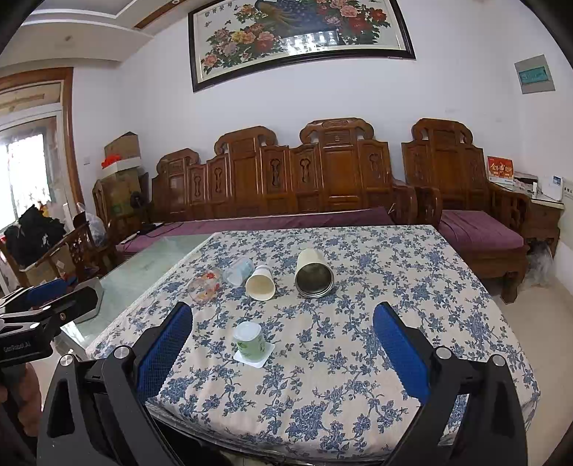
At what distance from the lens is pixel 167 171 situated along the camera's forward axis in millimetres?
1875

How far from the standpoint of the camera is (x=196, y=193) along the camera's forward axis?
1826mm

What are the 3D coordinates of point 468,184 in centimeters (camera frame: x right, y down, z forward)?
(130.1, -35.9, 120.8)

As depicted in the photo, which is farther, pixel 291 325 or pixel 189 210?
pixel 189 210

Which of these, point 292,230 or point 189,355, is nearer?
point 189,355

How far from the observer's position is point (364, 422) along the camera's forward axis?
0.217 metres

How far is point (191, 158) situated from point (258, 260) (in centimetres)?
148.8

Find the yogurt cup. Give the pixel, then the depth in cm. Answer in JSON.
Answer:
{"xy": [251, 339], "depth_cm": 33.7}

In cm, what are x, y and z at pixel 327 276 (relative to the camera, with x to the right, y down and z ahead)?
(9.9, 10.5, 53.4)

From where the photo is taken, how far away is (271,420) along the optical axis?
0.242 meters

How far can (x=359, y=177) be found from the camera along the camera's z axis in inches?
57.28

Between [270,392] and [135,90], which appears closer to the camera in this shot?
[270,392]

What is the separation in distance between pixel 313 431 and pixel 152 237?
5.630 ft

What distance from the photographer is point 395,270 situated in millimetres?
566

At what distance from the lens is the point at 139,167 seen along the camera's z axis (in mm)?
1983

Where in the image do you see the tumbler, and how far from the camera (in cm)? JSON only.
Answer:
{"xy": [313, 275], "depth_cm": 54.0}

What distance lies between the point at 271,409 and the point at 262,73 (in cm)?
190.9

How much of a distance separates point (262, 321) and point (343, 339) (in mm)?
177

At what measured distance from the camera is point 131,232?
67.26 inches
